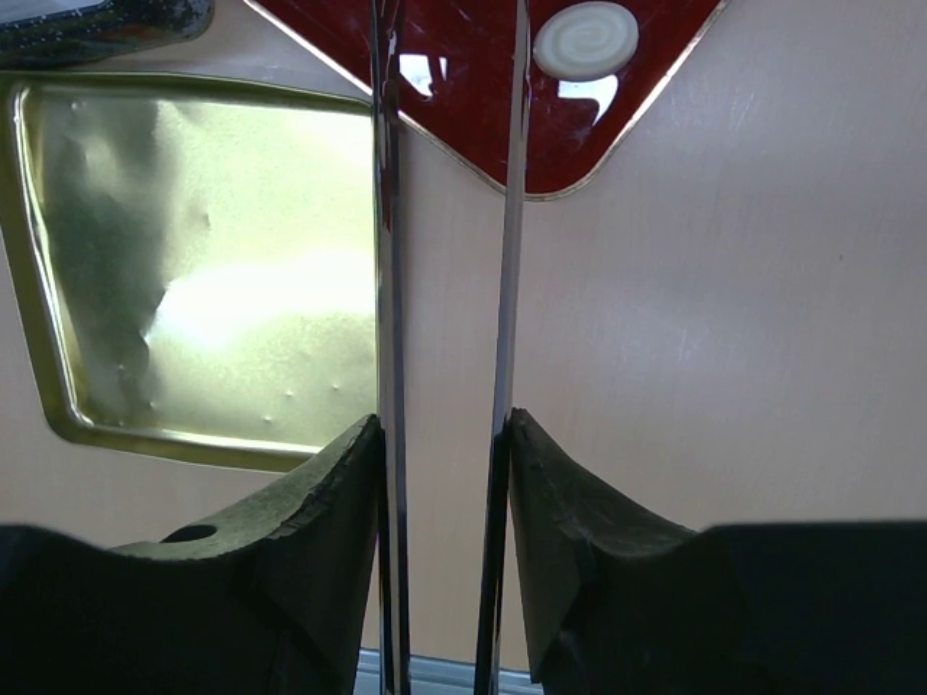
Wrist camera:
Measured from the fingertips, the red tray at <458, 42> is 16 cm away.
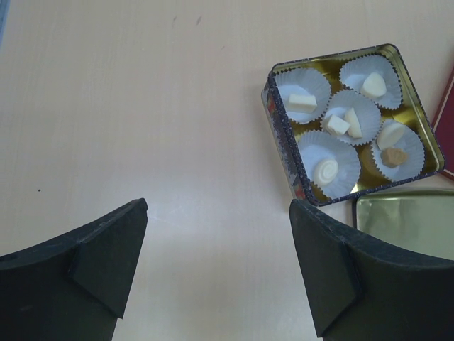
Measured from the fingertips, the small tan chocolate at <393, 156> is 29 cm away.
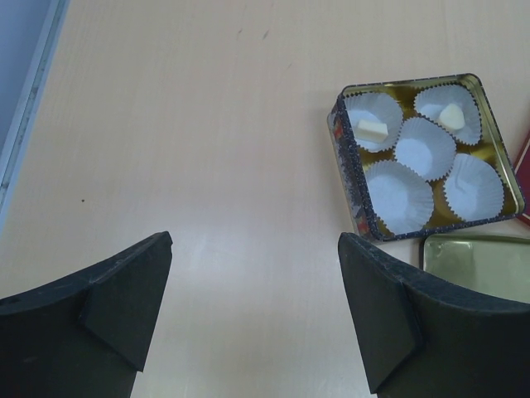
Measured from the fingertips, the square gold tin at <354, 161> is 22 cm away.
